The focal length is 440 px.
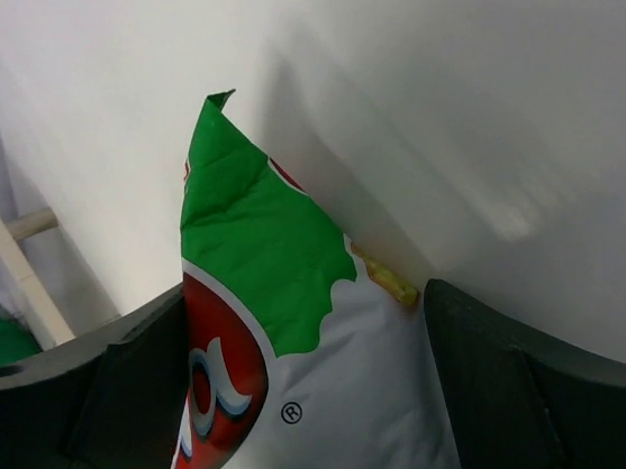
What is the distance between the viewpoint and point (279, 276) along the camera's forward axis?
0.385 feet

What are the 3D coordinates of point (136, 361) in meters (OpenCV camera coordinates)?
(-0.037, 0.026, 0.092)

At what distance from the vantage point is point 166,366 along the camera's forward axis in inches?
4.29

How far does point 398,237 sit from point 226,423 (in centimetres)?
8.2

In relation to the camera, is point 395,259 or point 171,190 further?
point 171,190

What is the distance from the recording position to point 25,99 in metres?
0.409

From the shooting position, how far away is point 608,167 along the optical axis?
100 mm

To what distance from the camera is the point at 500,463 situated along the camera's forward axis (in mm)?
86

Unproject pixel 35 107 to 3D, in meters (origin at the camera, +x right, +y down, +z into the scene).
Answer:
(-0.251, -0.115, 0.395)

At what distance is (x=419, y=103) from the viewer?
128mm

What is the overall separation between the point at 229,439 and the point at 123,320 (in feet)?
0.132

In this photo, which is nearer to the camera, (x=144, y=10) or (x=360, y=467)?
(x=360, y=467)

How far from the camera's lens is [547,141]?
10.7 cm

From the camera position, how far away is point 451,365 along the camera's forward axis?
0.117m

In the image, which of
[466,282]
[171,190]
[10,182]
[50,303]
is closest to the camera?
[466,282]

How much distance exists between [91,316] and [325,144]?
0.530m

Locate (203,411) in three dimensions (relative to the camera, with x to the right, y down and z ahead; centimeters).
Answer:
(-2.9, 4.6, 11.6)

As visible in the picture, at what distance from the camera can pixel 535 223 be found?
0.118 m

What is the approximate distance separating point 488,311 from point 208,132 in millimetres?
84

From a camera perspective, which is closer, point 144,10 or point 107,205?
point 144,10

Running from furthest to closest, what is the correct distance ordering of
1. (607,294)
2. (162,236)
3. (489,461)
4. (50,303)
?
(50,303) > (162,236) > (607,294) > (489,461)

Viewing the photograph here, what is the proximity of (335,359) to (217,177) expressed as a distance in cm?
5.7

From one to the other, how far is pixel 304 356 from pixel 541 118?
8.4cm
